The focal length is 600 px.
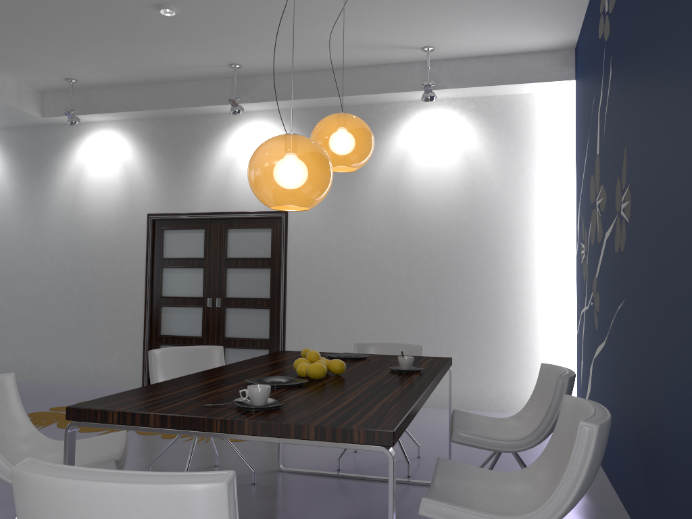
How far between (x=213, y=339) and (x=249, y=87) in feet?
9.27

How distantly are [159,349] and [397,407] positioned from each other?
2.17 metres

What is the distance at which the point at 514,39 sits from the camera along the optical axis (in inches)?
216

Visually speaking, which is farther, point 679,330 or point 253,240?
point 253,240

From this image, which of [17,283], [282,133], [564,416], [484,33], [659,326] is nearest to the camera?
[564,416]

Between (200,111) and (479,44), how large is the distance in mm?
3181

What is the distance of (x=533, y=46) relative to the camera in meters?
5.64

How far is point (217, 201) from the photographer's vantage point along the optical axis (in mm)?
6859

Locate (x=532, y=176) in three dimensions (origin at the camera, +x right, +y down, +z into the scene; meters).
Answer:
(1.86, -0.83, 5.99)

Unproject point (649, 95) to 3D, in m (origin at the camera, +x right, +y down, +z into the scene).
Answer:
(1.41, -0.76, 2.77)

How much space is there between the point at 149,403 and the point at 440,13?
162 inches

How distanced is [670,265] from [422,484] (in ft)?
6.67

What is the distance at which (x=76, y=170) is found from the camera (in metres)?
7.37

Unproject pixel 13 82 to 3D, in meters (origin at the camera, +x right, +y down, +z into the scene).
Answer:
(-3.75, -1.99, 6.77)

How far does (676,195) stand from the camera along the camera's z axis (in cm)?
234

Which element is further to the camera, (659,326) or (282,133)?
(282,133)

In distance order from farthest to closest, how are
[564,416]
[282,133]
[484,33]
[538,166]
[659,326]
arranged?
1. [282,133]
2. [538,166]
3. [484,33]
4. [659,326]
5. [564,416]

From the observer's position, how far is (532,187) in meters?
5.99

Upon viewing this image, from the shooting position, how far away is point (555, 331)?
5860 millimetres

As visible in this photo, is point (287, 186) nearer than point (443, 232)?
Yes

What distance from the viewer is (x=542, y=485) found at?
2.15 m

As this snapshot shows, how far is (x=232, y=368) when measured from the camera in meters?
3.05

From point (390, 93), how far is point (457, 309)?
2.30 m
